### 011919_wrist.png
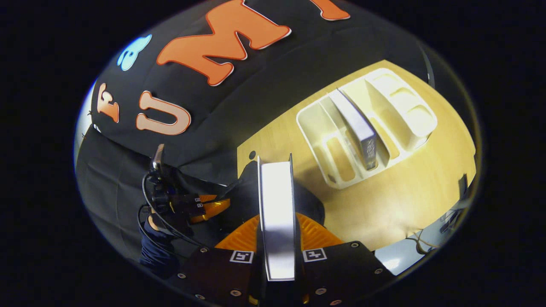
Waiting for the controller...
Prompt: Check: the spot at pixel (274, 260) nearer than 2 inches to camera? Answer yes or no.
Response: No.

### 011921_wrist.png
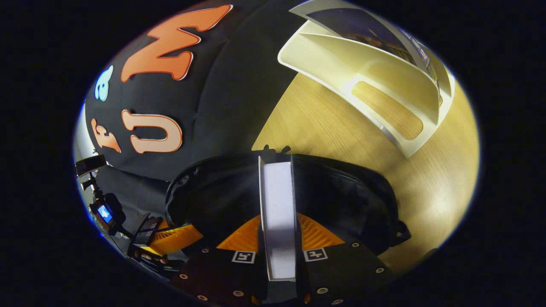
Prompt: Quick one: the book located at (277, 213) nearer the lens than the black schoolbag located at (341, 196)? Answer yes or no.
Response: Yes.

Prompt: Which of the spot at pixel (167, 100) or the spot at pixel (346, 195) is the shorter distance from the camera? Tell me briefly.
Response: The spot at pixel (346, 195) is nearer.

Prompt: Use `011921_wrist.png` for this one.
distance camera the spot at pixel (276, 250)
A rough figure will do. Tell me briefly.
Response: 4 inches from the camera.

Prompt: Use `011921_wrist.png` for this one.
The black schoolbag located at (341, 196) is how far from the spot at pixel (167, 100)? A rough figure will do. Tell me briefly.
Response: About 23 inches.

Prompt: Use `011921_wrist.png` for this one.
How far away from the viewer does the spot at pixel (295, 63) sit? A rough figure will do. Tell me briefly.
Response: 7 inches.

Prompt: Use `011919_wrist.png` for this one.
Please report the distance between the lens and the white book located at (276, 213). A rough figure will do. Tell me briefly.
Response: It's about 5 inches away.

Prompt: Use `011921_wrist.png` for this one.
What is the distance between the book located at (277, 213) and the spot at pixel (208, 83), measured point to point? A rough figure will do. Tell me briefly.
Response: Looks like 19 inches.

